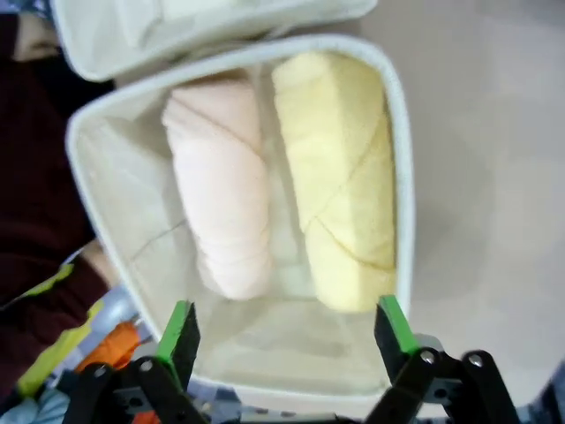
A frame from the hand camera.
Q1. Is the spot at x=326, y=215 further away from the camera than the spot at x=418, y=184? Answer in JSON.
A1. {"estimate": false}

Q2. Is the spot at x=469, y=267 further away from the camera than the spot at x=467, y=124? Answer in JSON.
A2. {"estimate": true}

Q3. Is the spot at x=308, y=140 further away from the camera than the spot at x=501, y=311? Answer in JSON.
A3. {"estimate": false}

Q4. distance camera the spot at x=161, y=324
Measure in meters. Round it. Answer in JSON.
A4. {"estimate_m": 0.26}

